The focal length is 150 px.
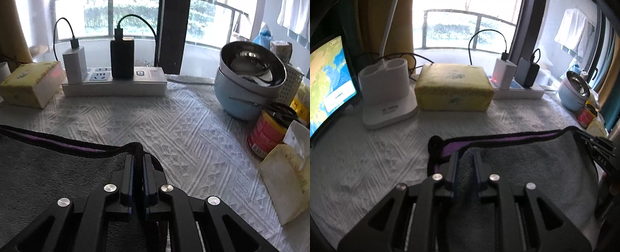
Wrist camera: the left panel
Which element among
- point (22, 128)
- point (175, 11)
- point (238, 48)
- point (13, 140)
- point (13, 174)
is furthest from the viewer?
point (175, 11)

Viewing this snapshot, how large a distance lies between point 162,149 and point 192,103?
0.116m

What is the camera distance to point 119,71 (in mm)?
236

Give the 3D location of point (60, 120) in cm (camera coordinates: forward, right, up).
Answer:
(19.3, -13.9, 0.8)

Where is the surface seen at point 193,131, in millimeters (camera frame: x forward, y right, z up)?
(207, 53, -8)

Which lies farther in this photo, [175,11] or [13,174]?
[175,11]

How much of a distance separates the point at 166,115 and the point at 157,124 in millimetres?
26

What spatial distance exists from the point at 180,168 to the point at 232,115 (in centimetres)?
13.7

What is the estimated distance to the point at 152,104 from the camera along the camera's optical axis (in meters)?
0.242

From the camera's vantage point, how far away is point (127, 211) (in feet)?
0.215

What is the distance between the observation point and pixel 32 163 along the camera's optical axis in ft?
0.419

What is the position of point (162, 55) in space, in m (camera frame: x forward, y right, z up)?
(0.380, 0.024, 0.190)

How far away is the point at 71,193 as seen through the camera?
11.8cm

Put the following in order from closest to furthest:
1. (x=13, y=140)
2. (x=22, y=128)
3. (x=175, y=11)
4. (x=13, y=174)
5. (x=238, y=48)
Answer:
(x=13, y=174), (x=13, y=140), (x=22, y=128), (x=238, y=48), (x=175, y=11)

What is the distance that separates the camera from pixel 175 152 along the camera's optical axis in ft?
0.588

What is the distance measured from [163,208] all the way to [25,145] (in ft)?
0.608

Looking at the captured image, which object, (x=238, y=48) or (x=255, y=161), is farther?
(x=238, y=48)

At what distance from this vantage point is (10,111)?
0.184m

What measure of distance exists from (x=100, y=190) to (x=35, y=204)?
0.097 meters

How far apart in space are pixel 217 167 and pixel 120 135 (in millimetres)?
128

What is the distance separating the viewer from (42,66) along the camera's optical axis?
20.9 cm

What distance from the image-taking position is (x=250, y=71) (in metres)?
0.201

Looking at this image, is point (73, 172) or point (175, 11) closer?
point (73, 172)
